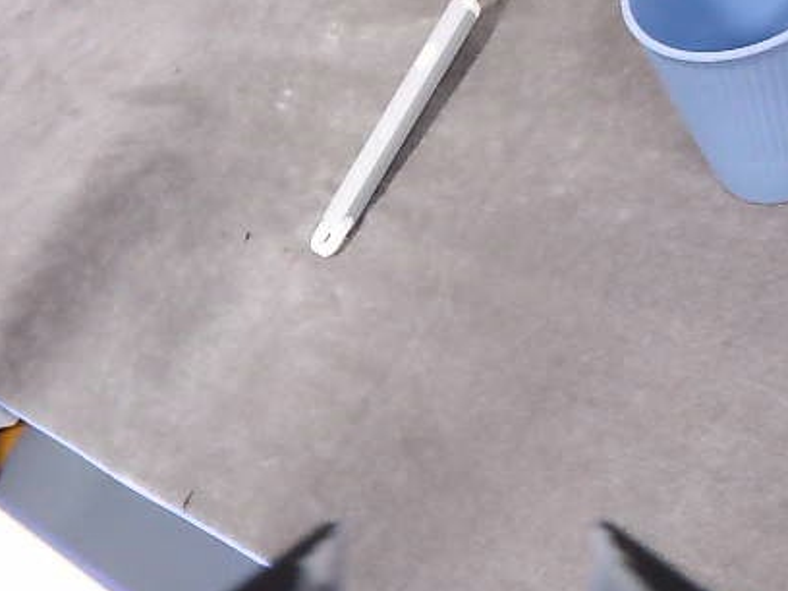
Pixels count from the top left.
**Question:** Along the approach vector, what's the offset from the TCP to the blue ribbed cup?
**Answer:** Approximately 24.8 centimetres.

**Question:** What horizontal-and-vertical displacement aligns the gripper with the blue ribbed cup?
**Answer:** Right: 10.6 centimetres; up: 8.3 centimetres.

